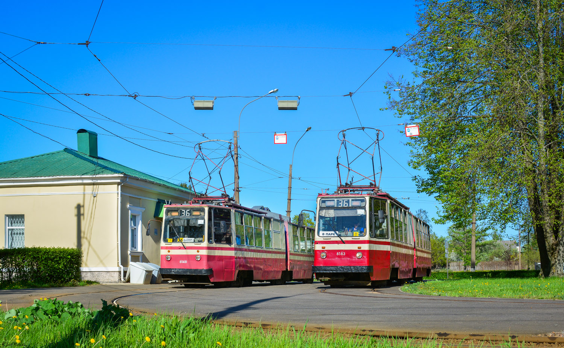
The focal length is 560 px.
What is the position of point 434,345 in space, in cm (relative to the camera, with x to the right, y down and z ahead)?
(146, 164, 541)

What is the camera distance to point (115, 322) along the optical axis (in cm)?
653

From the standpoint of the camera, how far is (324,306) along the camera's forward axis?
10.7 m

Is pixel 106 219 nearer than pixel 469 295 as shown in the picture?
No

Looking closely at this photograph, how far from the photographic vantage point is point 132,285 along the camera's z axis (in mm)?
21188

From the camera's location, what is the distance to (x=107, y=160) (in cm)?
3111

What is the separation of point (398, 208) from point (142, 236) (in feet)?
40.1

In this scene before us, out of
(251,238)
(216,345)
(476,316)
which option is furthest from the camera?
(251,238)

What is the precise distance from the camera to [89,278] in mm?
23734

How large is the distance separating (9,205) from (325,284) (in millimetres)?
14321

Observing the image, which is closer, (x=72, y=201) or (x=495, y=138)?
(x=495, y=138)

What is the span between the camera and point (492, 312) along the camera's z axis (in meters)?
9.11

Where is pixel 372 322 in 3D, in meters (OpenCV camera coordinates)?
(1.25, 2.05, 7.78)

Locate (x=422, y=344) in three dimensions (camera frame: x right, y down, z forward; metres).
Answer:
(1.39, 1.69, 5.60)

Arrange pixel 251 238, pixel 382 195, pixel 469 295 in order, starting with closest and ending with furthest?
pixel 469 295 < pixel 382 195 < pixel 251 238

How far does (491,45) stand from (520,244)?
11821 mm

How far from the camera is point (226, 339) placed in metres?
5.86

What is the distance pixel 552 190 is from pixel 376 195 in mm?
6646

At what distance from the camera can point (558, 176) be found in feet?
68.2

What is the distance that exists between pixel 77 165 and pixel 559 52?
21105 mm

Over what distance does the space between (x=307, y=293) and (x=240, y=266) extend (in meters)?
5.99

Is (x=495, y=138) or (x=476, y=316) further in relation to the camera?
(x=495, y=138)

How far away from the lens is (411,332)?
6652 millimetres
